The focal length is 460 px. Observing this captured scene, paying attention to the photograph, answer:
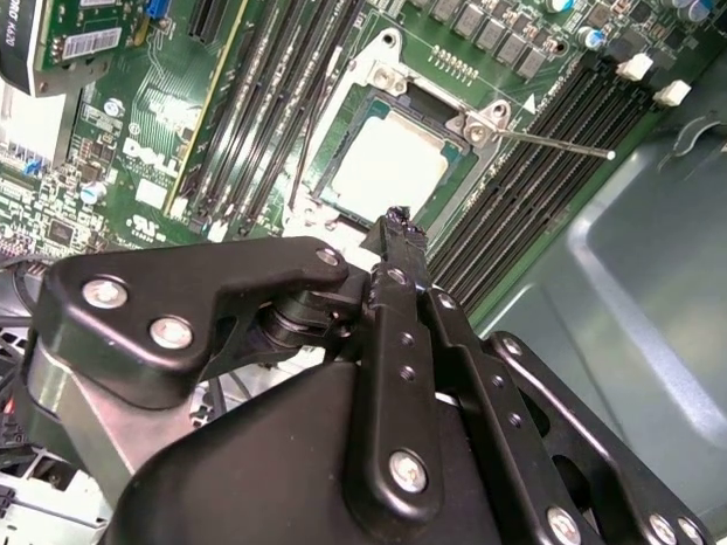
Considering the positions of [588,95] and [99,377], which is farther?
[588,95]

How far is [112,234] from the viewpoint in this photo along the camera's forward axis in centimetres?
23.8

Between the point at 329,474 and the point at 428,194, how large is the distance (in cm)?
16.5

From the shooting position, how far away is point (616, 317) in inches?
7.05

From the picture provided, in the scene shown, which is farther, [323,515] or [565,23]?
[565,23]

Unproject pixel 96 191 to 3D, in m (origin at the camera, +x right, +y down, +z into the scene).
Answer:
(-0.128, -0.039, 0.218)

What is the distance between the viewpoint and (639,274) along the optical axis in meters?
0.182

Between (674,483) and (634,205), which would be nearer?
(674,483)

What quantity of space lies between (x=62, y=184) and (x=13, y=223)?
0.040 m

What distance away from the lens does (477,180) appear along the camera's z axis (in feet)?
0.712

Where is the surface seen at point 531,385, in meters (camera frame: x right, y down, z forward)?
(0.040, 0.027, 0.110)

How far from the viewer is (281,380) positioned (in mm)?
306

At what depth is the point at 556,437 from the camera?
0.104 m

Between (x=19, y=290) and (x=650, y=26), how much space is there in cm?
33.1

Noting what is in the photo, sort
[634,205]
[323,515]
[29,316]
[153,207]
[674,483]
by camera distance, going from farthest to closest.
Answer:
[29,316] > [153,207] > [634,205] > [674,483] > [323,515]

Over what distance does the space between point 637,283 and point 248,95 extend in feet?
0.579

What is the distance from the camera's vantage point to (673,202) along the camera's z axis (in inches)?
7.20

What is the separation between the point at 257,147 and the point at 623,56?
0.498 feet

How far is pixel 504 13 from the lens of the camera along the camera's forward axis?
0.180m

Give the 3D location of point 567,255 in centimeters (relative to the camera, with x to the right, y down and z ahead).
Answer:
(9.8, -0.8, 22.1)

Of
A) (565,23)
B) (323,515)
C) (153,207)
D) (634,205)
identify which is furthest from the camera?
(153,207)

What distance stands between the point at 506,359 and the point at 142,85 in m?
0.186

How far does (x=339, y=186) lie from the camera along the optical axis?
213mm
